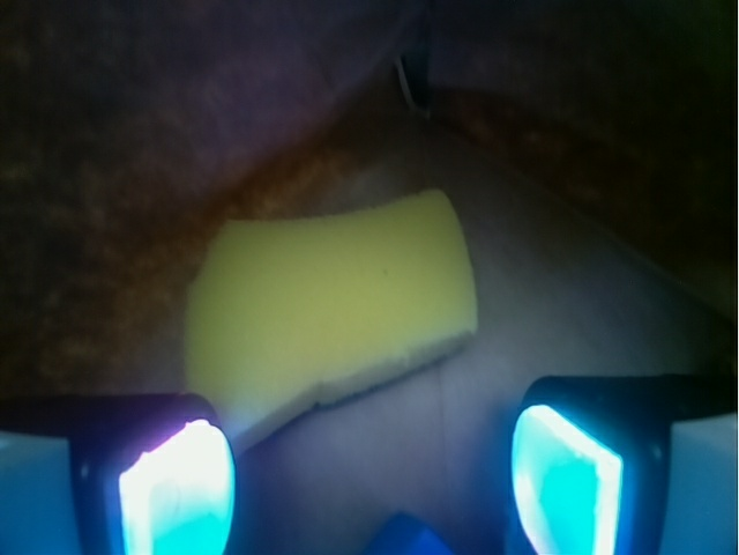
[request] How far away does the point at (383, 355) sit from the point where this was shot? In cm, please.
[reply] 9.7 centimeters
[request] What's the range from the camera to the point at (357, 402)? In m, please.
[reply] 0.098 meters
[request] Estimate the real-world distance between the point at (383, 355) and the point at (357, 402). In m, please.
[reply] 0.014 meters
